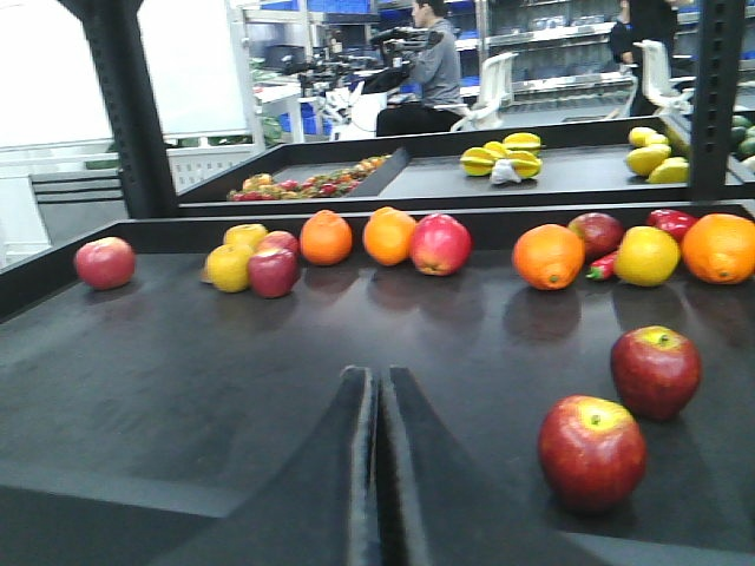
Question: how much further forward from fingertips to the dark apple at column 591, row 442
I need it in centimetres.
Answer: 23.1

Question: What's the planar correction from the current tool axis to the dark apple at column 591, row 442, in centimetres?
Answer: right by 14.6, then down by 18.8

